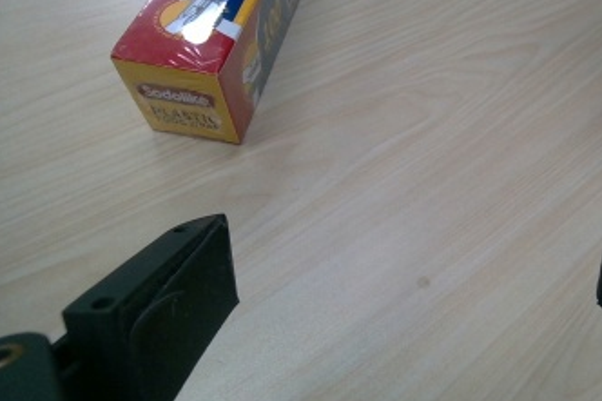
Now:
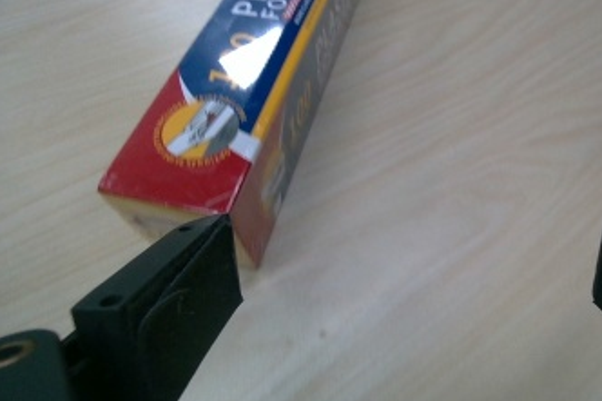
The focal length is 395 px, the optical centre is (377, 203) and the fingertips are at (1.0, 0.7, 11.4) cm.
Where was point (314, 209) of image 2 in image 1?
[286, 103]
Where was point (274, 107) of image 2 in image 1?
[251, 5]
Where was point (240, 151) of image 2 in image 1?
[225, 32]
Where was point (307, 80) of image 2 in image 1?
out of view
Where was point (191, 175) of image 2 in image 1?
[186, 46]
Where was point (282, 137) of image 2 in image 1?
[257, 35]
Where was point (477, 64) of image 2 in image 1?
out of view
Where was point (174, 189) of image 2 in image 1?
[173, 55]
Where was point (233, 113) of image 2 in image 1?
[217, 7]
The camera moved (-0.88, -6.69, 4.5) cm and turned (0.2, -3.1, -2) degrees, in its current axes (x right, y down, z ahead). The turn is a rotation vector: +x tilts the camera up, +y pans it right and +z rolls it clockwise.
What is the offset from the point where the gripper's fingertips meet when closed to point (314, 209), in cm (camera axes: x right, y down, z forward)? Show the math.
In image 1: (286, 103)
Lens distortion: small
Without the rotation = (286, 103) rotated by (-0.2, 3.1, 2) degrees = (312, 103)
Shift in y = 103 - 209 = -106 px
Pixels from centre = 103 - 203 = -100 px
Depth = (focal length × move down - pixels from centre × move ahead) / shift = (395 × (-6.69) - (-100) × 4.5) / (-106) = (-2642.55 - (-450)) / (-106) = -2192.55 / (-106) = 20.7 cm
Right of the camera = (x - centre x) × depth / focal length = (314 - 377) × 20.7 / 395 = -3.3 cm
Down from the camera = (y - centre y) × depth / focal length = (209 - 203) × 20.7 / 395 = 0.3 cm
From the fingertips = (right, down, depth) - fingertips = (-3.3, 0.3, 20.7) - (1.0, 0.7, 11.4) = (-4.3, -0.4, 9.3) cm
Is that point where the fingertips would close? no
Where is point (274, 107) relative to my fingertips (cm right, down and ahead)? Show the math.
In image 1: (251, 5)
Lens distortion: small
Without the rotation = (251, 5) rotated by (-0.2, 3.1, 2) degrees = (281, 6)
Shift in y = 6 - 107 = -101 px
Pixels from centre = 6 - 203 = -197 px
Depth = (focal length × move down - pixels from centre × move ahead) / shift = (395 × (-6.69) - (-197) × 4.5) / (-101) = (-2642.55 - (-886.5)) / (-101) = -1756.05 / (-101) = 17.4 cm
Right of the camera = (x - centre x) × depth / focal length = (274 - 377) × 17.4 / 395 = -4.5 cm
Down from the camera = (y - centre y) × depth / focal length = (107 - 203) × 17.4 / 395 = -4.2 cm
From the fingertips = (right, down, depth) - fingertips = (-4.5, -4.2, 17.4) - (1.0, 0.7, 11.4) = (-5.5, -4.9, 6.0) cm
Is that point where the fingertips would close? no
